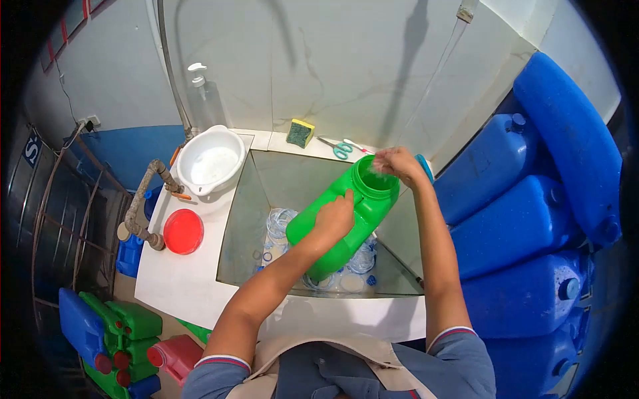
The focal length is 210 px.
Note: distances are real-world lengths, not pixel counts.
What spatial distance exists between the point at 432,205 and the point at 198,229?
53.5 centimetres

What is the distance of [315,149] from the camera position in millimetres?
651

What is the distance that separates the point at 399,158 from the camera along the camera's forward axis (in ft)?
1.275

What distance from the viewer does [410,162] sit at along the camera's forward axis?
0.375m

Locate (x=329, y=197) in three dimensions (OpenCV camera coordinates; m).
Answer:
(0.013, -0.004, 0.546)

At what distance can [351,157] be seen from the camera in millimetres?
647

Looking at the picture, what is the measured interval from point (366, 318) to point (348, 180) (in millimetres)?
354

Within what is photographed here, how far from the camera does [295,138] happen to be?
62.3cm

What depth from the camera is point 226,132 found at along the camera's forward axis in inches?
21.07

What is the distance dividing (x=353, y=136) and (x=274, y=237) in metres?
0.546

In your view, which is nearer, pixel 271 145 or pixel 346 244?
pixel 346 244

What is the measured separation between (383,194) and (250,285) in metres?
0.360

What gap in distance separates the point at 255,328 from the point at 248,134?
0.582 m

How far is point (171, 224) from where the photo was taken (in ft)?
1.414

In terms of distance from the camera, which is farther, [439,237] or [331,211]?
[331,211]

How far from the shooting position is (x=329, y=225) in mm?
382

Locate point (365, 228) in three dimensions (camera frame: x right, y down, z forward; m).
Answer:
(0.103, 0.074, 0.507)

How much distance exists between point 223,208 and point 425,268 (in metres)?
0.508

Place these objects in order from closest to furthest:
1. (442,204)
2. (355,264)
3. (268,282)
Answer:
(268,282)
(442,204)
(355,264)

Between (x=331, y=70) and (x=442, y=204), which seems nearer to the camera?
(x=331, y=70)

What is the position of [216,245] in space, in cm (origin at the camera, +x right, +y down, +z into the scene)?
(-27.5, 11.8, 46.4)

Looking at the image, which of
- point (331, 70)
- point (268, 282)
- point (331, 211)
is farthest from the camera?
point (331, 70)

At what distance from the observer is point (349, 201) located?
42.1cm
